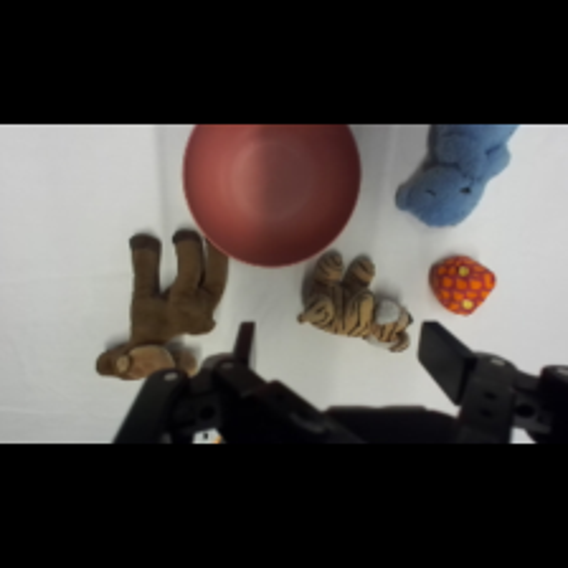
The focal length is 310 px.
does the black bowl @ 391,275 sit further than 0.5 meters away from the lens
No black bowl in view, so I can't say.
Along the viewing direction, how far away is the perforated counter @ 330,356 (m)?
No perforated counter in view, so I can't say.
So how far away from us is the white table @ 64,229 in this picture (m)?
0.380 meters
Is it more than 0.2 meters from the camera to the spot at pixel 128,232?
Yes
